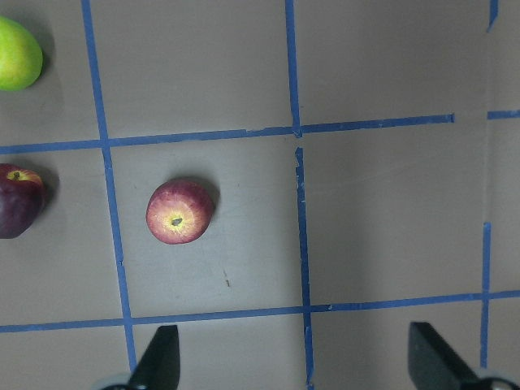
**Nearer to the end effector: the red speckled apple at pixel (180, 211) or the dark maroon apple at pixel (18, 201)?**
the red speckled apple

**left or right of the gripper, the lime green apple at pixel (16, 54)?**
left

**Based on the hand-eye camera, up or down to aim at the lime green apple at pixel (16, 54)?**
up

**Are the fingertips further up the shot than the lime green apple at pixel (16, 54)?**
no

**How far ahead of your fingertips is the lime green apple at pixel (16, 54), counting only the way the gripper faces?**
around 26.2 cm

